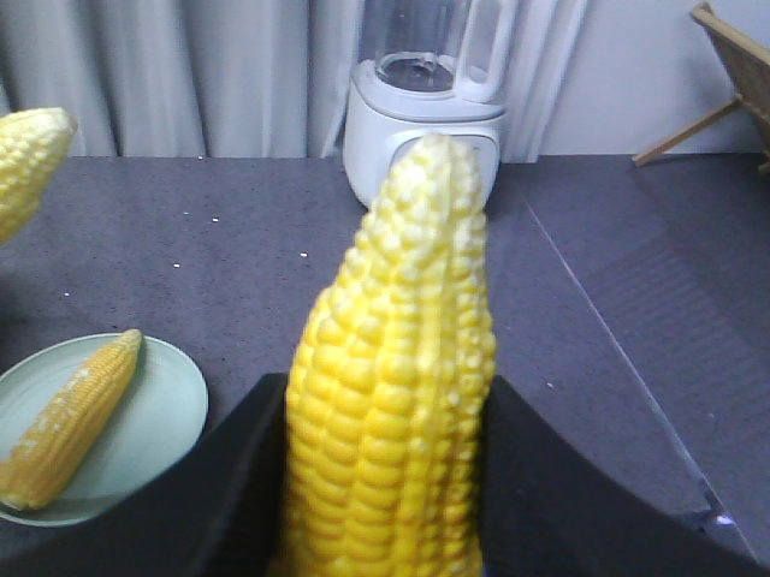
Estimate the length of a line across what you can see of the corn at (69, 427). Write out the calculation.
Physical size: about 18.3 cm
Edge pixels: (9, 505), (141, 334)
Apparent size = sqrt((141 - 9)^2 + (505 - 334)^2) = 216 px
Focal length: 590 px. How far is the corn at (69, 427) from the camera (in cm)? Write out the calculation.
Depth = focal length * physical size / apparent size = 590 * 18.3 / 216 = 50.0 cm
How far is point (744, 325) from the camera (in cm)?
75.1
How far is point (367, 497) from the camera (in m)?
0.08
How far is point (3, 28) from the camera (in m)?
0.76
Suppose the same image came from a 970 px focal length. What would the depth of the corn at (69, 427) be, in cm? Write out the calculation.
Depth = focal length * physical size / apparent size = 970 * 18.3 / 216 = 82.2 cm
